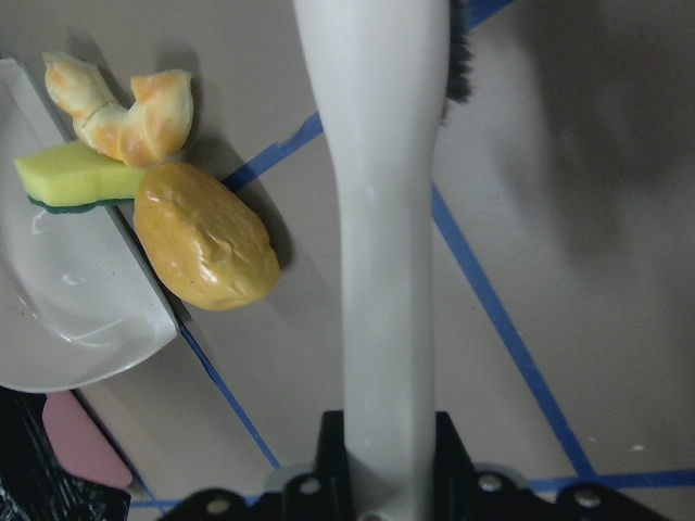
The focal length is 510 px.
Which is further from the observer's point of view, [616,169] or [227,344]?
[227,344]

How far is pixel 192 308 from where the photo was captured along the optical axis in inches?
14.59

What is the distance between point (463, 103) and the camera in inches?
8.37

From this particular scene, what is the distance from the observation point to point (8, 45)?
1.086ft

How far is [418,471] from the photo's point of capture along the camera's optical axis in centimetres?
12.5

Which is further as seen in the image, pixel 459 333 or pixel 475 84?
pixel 459 333

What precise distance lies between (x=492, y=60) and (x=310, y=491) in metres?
0.170

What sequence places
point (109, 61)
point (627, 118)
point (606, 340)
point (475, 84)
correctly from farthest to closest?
1. point (109, 61)
2. point (606, 340)
3. point (475, 84)
4. point (627, 118)

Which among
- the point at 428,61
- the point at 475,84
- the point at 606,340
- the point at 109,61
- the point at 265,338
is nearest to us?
the point at 428,61

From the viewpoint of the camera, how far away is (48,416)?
0.497 m

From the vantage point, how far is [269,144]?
0.888 feet

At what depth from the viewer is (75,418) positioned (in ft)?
1.700

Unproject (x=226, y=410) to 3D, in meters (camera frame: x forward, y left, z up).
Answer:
(0.408, 0.099, -0.121)

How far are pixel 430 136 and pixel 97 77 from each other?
9.99 inches

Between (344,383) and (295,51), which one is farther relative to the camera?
(295,51)

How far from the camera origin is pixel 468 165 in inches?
8.81

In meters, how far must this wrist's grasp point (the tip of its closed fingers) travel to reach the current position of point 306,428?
0.221

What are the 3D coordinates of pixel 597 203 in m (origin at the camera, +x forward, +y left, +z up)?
(0.206, -0.101, 0.023)

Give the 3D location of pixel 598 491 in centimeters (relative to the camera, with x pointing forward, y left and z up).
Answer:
(10.4, -5.2, -4.8)

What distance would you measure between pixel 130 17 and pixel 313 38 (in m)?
0.199

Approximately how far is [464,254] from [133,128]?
0.194 m

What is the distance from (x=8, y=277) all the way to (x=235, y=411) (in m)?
0.229

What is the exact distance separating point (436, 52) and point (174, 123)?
0.634 ft

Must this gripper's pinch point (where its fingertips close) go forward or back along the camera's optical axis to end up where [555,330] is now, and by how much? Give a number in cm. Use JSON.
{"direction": "forward", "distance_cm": 8.1}

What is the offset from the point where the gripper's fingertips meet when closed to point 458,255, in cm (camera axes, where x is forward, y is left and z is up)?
(8.7, -4.2, 6.0)

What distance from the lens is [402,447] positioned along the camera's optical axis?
123 millimetres

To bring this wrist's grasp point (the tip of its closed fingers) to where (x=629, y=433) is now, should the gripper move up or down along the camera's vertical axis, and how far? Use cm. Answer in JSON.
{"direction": "down", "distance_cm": 2.7}
